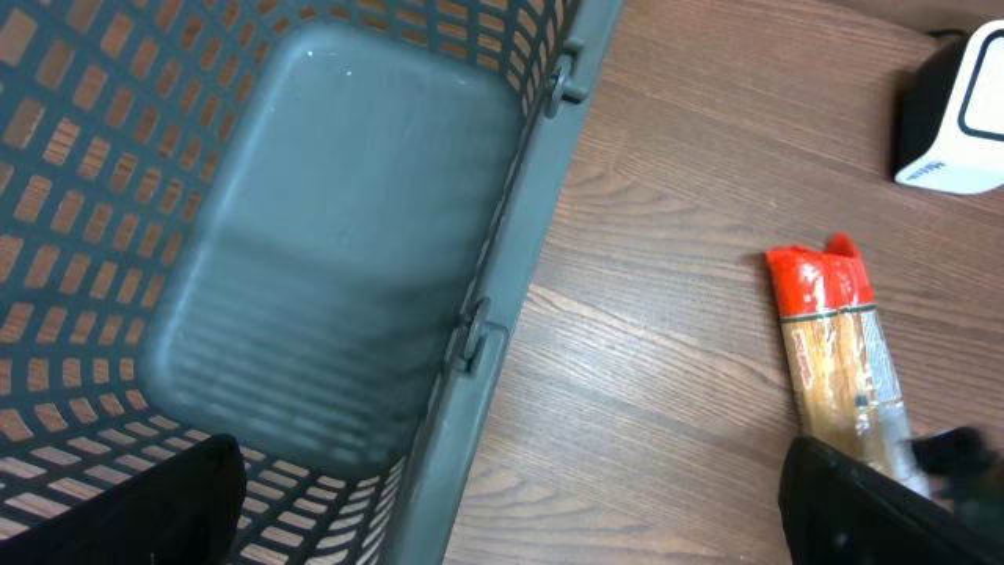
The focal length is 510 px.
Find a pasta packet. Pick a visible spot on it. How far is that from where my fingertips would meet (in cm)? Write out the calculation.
Where the fingertips would meet: at (499, 465), depth ≈ 9.5 cm
Pasta packet: at (844, 383), depth ≈ 42.7 cm
Ahead = object depth - fingertip depth = 42.7 - 9.5 = 33.2 cm
Right of the fingertips ≈ 28.8 cm
Down from the fingertips ≈ 5.0 cm
Total distance = √(ahead² + right² + down²) = √(33.2² + 28.8² + 5.0²) = 44.2 cm
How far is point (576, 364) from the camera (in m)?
0.445
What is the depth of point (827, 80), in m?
0.493
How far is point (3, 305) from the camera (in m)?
0.286
